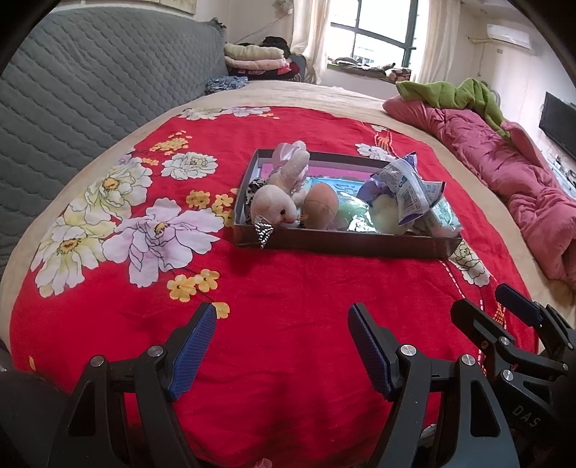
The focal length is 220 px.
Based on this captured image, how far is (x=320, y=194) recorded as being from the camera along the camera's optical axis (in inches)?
9.16

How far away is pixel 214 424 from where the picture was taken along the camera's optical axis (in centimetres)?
12.2

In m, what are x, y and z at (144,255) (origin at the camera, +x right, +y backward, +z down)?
(-0.162, -0.221, 0.010)

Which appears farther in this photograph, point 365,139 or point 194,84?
point 194,84

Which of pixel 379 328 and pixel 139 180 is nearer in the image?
pixel 379 328

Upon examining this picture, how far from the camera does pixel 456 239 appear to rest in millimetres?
235

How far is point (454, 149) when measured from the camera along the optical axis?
67.7cm

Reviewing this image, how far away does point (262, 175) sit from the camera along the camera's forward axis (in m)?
0.364

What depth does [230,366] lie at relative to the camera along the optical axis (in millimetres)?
156

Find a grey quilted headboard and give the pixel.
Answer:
(90, 90)

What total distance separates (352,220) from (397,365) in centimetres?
18.4

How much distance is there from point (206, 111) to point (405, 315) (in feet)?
2.438

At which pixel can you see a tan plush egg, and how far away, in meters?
(320, 209), 0.232 meters

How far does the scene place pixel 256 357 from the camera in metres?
0.165

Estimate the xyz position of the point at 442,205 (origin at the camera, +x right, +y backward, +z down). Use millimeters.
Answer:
(209, -237, -55)

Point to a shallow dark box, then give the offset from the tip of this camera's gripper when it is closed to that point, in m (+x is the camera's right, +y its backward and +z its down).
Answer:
[342, 243], offset (0.064, -0.105, -0.039)

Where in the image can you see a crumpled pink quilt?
(503, 169)

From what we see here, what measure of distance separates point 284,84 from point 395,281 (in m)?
1.603

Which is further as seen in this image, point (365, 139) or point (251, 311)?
point (365, 139)

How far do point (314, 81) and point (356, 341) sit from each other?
8.811 ft

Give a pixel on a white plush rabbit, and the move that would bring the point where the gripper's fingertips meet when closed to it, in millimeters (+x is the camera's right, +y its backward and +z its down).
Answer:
[276, 205], offset (-6, -65, -72)

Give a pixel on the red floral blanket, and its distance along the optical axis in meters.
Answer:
[288,288], 0.214 meters

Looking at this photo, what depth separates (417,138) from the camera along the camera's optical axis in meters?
0.710
